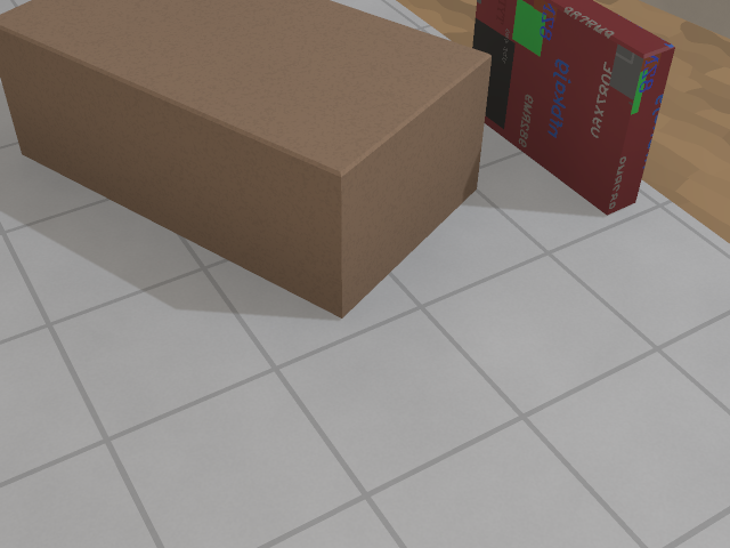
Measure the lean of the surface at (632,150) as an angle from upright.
0 deg
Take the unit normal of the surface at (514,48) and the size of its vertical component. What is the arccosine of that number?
90 deg
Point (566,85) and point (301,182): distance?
9.9 cm
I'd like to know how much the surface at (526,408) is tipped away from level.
0 deg
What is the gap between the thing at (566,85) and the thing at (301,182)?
2.6 cm
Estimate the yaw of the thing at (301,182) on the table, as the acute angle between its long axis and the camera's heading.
55 deg
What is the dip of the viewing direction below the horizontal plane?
42 deg
